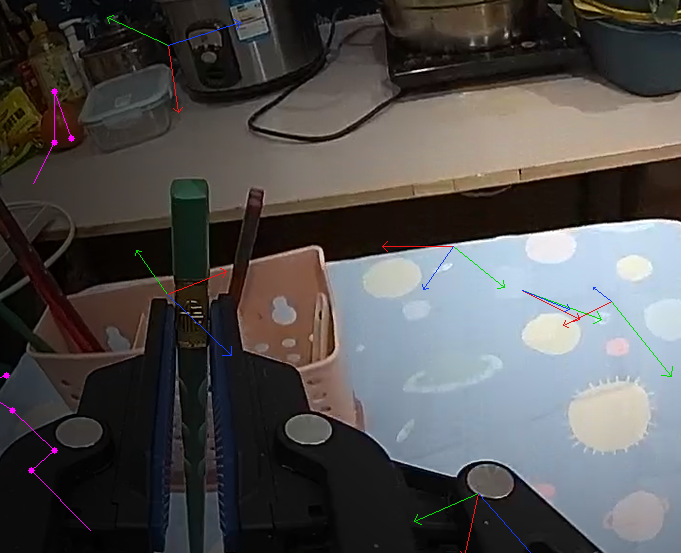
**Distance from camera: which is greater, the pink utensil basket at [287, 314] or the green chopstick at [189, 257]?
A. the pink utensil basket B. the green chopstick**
A. the pink utensil basket

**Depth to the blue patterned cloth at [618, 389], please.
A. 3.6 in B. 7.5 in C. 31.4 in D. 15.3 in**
D. 15.3 in

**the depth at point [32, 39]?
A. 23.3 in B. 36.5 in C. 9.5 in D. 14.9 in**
B. 36.5 in

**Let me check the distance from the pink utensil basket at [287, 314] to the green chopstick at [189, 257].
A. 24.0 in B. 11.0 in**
B. 11.0 in

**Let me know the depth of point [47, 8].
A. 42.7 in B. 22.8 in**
A. 42.7 in

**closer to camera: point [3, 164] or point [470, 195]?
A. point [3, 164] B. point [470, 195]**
B. point [470, 195]

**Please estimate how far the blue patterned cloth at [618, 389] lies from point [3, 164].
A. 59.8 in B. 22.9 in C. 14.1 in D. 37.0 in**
D. 37.0 in

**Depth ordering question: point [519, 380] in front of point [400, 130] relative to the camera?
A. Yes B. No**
A. Yes

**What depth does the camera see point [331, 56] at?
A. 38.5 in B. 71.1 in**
A. 38.5 in

